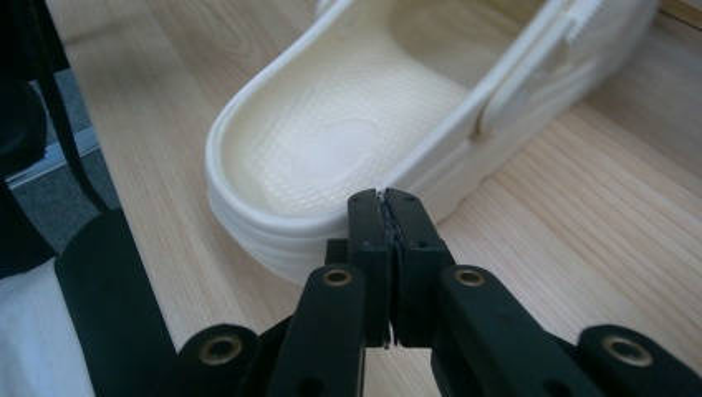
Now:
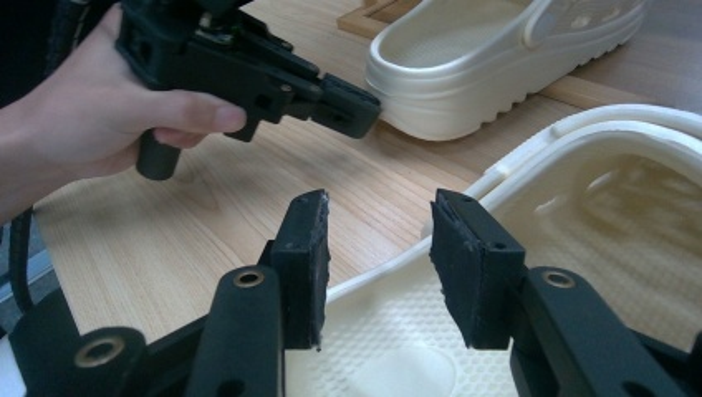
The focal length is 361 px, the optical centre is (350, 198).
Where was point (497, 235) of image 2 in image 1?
on the gripper
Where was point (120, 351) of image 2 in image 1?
on the gripper
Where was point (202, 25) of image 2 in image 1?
out of view
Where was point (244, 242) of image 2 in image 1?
hidden
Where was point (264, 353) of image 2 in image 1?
on the gripper
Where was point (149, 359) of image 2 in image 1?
on the gripper
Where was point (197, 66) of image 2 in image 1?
out of view
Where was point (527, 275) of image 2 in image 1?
on the gripper
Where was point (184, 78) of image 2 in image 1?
out of view
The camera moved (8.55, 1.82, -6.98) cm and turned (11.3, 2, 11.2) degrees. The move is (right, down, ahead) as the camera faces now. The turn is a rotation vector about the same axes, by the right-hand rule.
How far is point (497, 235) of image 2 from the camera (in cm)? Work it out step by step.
Match in image 1: it moves with the camera, so can't triangulate
Depth by eye ≈ 7.8 cm
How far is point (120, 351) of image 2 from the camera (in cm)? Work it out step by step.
Match in image 1: it moves with the camera, so can't triangulate
Depth by eye ≈ 5.5 cm
